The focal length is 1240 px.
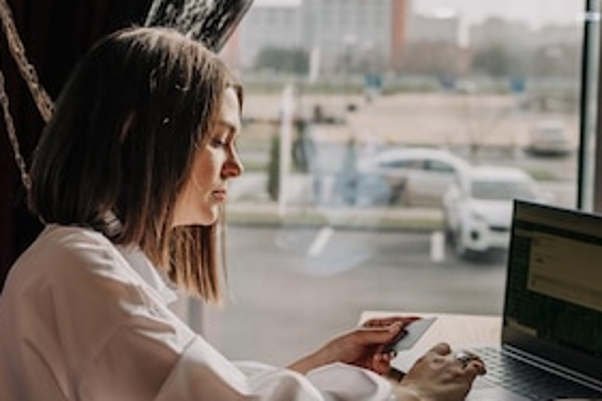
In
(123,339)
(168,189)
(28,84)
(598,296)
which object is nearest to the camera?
(123,339)

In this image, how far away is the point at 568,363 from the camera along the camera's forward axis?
1721mm

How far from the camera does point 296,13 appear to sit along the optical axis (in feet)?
8.77

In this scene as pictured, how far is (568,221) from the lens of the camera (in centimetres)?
175

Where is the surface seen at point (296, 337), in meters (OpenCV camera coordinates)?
(-0.01, 0.31, 2.81)

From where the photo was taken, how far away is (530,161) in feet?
8.76

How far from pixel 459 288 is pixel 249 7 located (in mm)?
781

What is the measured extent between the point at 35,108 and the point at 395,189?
0.80 m

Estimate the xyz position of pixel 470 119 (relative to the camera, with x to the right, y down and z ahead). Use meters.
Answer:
(0.36, -0.18, 2.69)

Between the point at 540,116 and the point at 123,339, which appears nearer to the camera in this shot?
the point at 123,339

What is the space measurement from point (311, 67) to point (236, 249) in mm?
447

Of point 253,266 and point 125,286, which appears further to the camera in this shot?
point 253,266

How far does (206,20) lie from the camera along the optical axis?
2.52 meters

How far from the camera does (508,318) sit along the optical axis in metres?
1.86

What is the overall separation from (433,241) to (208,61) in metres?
1.39

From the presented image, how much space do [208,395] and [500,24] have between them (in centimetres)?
164

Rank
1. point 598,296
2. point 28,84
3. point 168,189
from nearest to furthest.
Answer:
point 168,189 < point 598,296 < point 28,84

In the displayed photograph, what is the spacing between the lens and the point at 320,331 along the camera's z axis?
281 centimetres

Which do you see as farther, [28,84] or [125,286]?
[28,84]

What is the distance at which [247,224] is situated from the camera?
9.15 ft

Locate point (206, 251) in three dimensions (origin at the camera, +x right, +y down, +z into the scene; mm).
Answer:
(-131, 71, 1723)

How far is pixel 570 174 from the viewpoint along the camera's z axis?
2.65 meters

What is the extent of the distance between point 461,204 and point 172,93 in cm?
143
